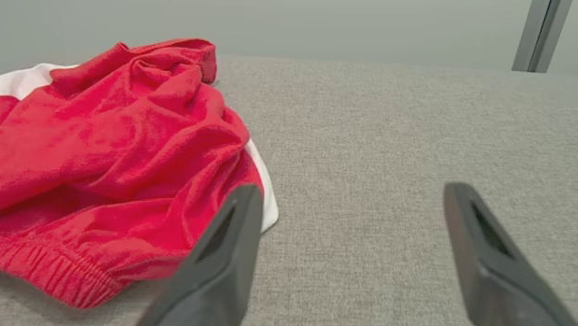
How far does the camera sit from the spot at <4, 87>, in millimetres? 359
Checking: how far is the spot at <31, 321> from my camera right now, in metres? 0.204
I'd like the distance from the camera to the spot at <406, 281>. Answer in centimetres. 20.9
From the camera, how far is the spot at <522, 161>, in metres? 0.283
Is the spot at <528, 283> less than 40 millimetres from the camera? No.
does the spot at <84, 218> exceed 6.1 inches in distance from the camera Yes.
